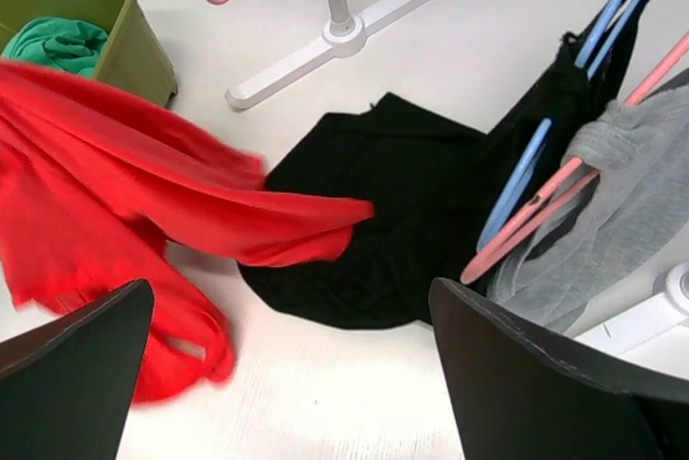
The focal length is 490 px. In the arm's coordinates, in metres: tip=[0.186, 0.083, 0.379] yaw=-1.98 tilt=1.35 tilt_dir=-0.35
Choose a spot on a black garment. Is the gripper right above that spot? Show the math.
Black garment: pixel (391, 215)
Going straight down, the gripper lands at: (388, 415)
Gap right in the image: about 0.021 m
Gap up in the image: about 0.213 m
Image right, in the arm's axes = (cos(yaw), sin(yaw)) = (cos(-1.98), sin(-1.98)) = (-0.398, -0.917)
Image up, in the arm's axes = (-sin(yaw), cos(yaw)) = (0.917, -0.398)
Move = gap right * image right + gap up * image up = 0.021 * (-0.398, -0.917) + 0.213 * (0.917, -0.398) = (0.187, -0.104) m
New position = tip + move = (0.186, 0.083) + (0.187, -0.104) = (0.373, -0.021) m
Distance to move = sqrt(0.187^2 + (-0.104)^2) = 0.214 m
Lined up (within 0.02 m)? 0.214 >= 0.02, so no
